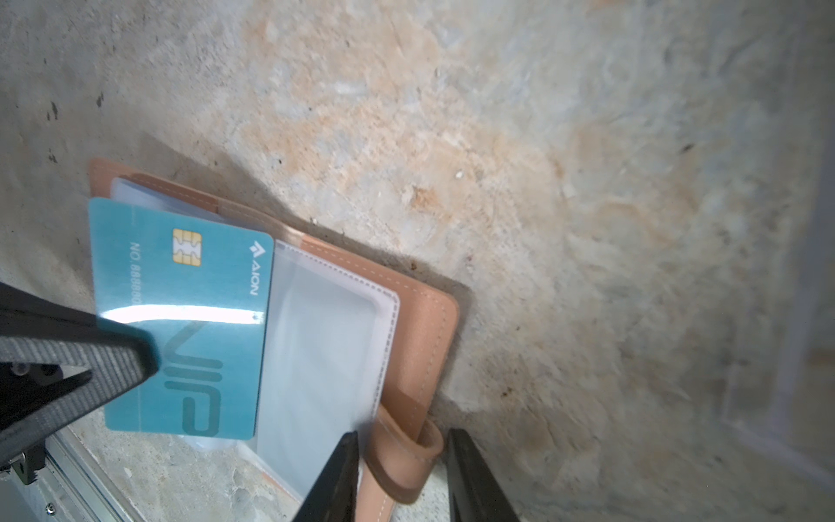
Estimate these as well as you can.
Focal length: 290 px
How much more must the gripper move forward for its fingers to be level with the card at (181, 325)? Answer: 3.1cm.
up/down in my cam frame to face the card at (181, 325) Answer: Up.
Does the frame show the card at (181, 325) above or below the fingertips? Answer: Above.
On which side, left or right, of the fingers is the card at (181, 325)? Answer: Left.
